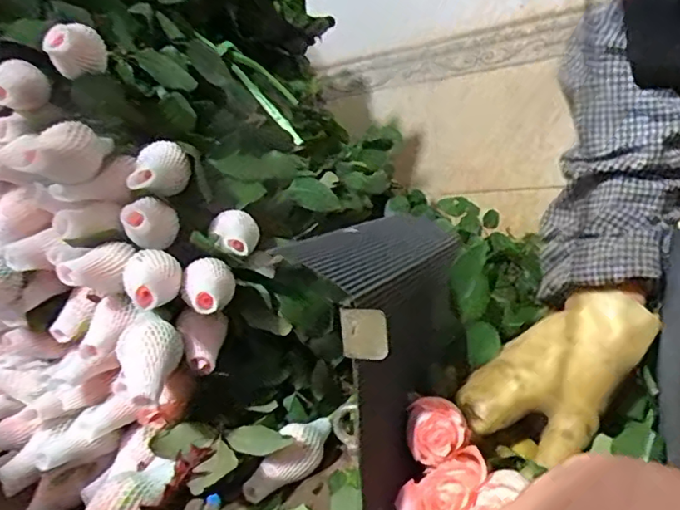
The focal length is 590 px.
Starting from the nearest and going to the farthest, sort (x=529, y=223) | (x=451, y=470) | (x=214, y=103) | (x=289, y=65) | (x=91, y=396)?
(x=451, y=470)
(x=91, y=396)
(x=214, y=103)
(x=289, y=65)
(x=529, y=223)

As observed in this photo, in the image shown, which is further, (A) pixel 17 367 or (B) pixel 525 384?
(A) pixel 17 367

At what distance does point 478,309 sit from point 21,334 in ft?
1.11

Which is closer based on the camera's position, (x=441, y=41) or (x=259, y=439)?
(x=259, y=439)

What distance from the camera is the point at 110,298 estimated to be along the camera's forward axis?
0.39 m

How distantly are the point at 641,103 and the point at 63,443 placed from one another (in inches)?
17.99

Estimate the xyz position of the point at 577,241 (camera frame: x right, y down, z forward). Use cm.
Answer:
(16.4, -0.9, 40.5)

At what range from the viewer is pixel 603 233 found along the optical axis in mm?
392

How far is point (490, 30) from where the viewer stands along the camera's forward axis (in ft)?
4.21

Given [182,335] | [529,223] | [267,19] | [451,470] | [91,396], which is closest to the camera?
[451,470]

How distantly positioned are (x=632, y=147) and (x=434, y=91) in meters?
1.02

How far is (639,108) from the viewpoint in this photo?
0.40 meters

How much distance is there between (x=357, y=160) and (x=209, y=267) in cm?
41.4

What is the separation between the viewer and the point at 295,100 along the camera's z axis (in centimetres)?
84.3

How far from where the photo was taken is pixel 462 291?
43.6cm

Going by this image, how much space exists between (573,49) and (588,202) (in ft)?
0.39

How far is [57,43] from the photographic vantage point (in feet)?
1.20

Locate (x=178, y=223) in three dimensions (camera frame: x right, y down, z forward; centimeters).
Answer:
(-11.1, -2.1, 40.2)

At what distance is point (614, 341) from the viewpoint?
15.02 inches

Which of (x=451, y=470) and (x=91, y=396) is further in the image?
(x=91, y=396)

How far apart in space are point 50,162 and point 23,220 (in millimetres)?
87

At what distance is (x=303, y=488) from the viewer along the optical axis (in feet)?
1.34

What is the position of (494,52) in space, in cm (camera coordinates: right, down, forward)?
(33.5, -44.0, 127.6)
